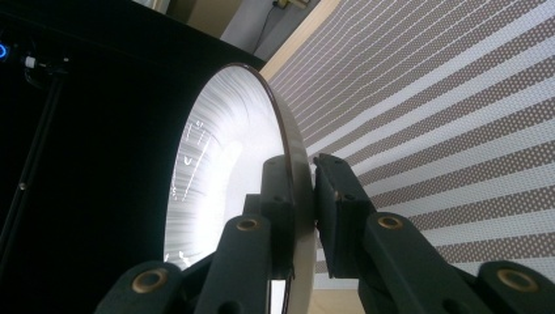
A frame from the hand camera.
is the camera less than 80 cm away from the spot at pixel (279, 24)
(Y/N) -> N
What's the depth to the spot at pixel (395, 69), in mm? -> It's roughly 245 mm from the lens.
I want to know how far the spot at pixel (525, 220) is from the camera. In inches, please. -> About 6.1 in from the camera.
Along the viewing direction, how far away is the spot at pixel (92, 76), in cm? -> Somewhere near 128.5 cm.
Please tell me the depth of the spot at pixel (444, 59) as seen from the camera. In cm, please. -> Roughly 20.9 cm.
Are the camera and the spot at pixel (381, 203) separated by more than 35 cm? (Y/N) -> N
